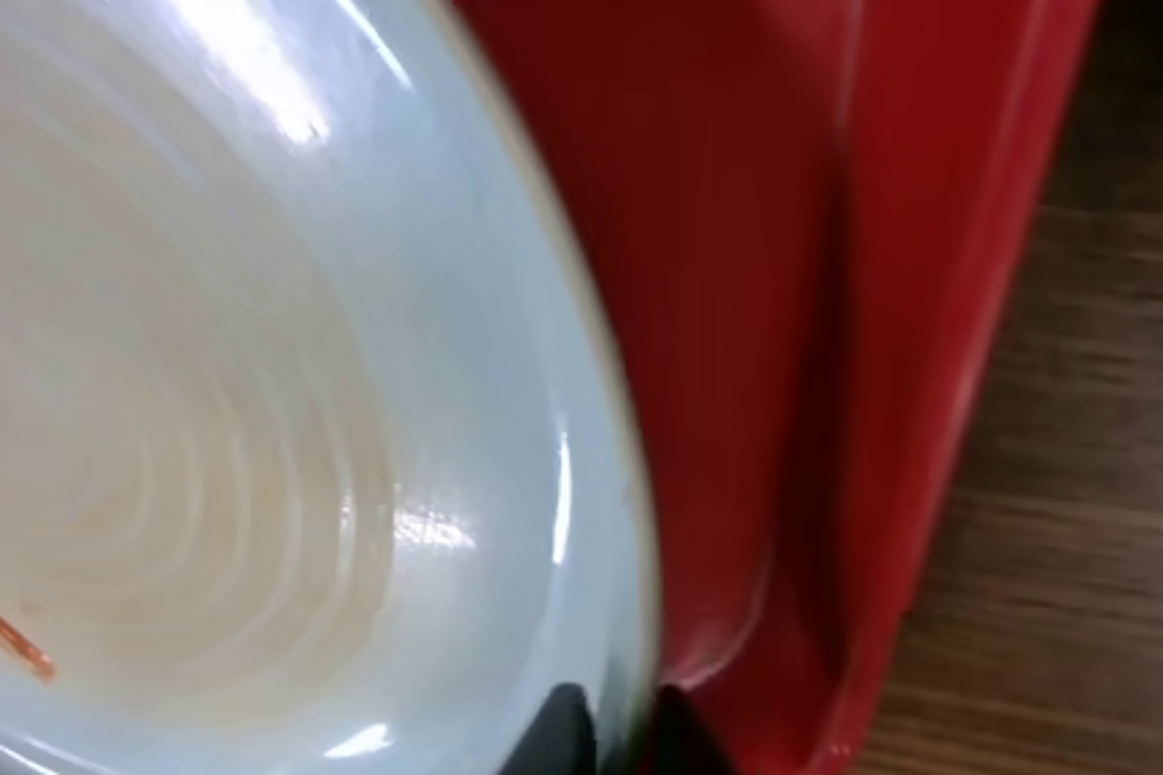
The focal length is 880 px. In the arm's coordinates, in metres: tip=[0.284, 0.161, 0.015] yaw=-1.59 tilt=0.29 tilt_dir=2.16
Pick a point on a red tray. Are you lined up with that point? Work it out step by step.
Red tray: pixel (713, 271)
Spot straight below the gripper: (644, 630)
Error right in the picture ≈ 0.003 m
Error up in the picture ≈ 0.042 m
Picture right, in the arm's axes = (cos(yaw), sin(yaw)) = (cos(-1.59), sin(-1.59)) = (-0.019, -1.000)
Picture up, in the arm's axes = (-sin(yaw), cos(yaw)) = (1.000, -0.019)
Move = error right * picture right + error up * picture up = 0.003 * (-0.019, -1.000) + 0.042 * (1.000, -0.019) = (0.042, -0.004) m
New position = tip + move = (0.284, 0.161) + (0.042, -0.004) = (0.326, 0.157) m
Length of the move = sqrt(0.042^2 + (-0.004)^2) = 0.042 m
Lined up (within 0.02 m)? 0.042 >= 0.02, so no
